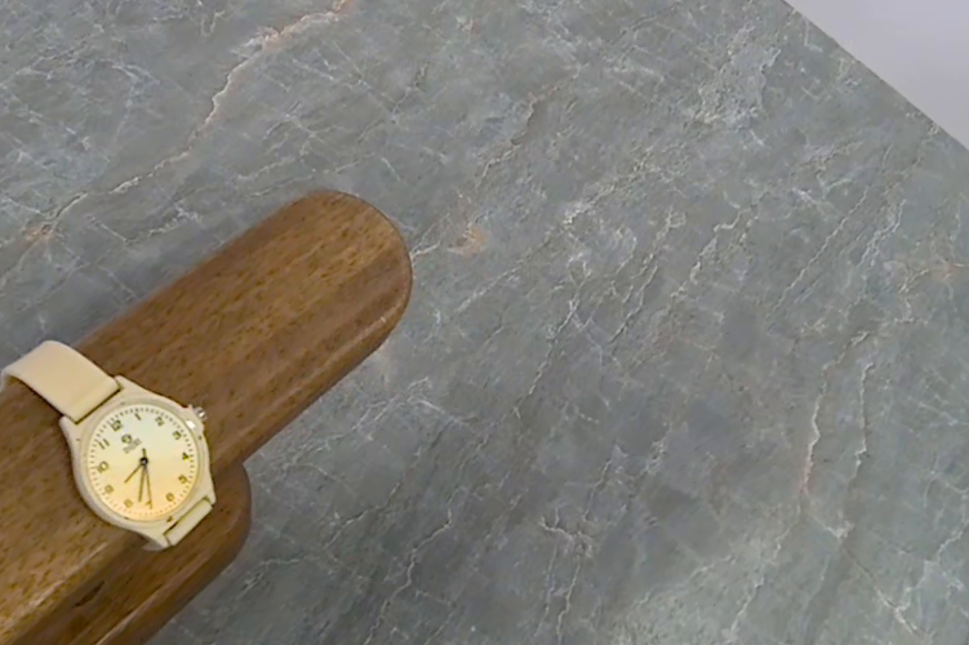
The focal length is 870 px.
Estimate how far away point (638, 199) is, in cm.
43.3
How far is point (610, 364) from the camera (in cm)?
37.8
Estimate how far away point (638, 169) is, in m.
0.444
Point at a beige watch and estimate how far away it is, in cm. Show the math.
Pixel: (136, 439)
Edges: (74, 349), (191, 530)
Size in pixels = √((191 − 74)² + (530 − 349)²) = 216 px
True size ≈ 5.2 cm
Distance from the camera = focal length × true size / size in pixels = 870 × 5.2 / 216 = 20.9 cm
